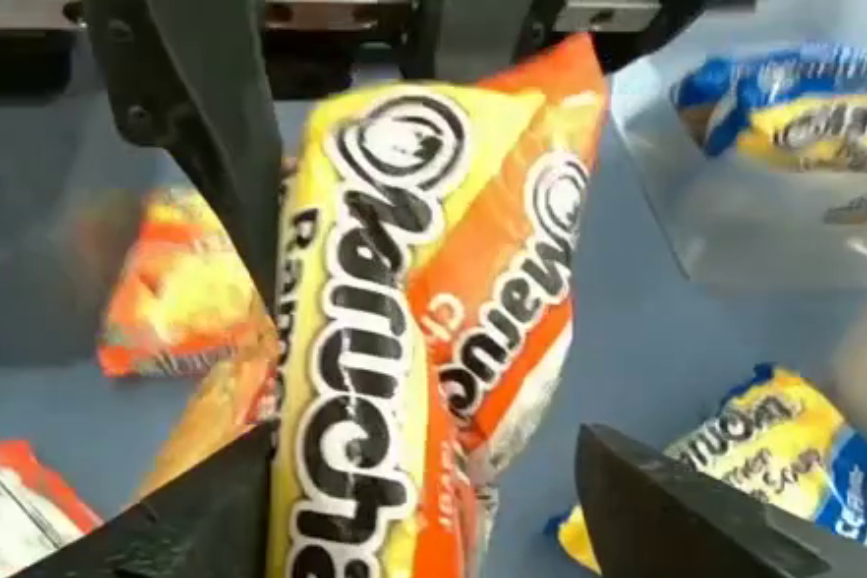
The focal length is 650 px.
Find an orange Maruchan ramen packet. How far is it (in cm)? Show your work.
Location: (441, 164)
Edges: (282, 349), (517, 387)
Apparent size = sqrt((517 - 282)^2 + (387 - 349)^2) = 238 px
True size ≈ 3.4 cm
Distance from the camera = focal length * true size / apparent size = 650 * 3.4 / 238 = 9.3 cm
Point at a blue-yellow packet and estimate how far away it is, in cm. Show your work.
Location: (816, 107)
Edges: (845, 172), (847, 48)
Apparent size = sqrt((847 - 845)^2 + (172 - 48)^2) = 124 px
True size ≈ 4.9 cm
Distance from the camera = focal length * true size / apparent size = 650 * 4.9 / 124 = 25.7 cm
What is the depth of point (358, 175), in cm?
9.2
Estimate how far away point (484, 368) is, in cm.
9.3
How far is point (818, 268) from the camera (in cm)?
30.3
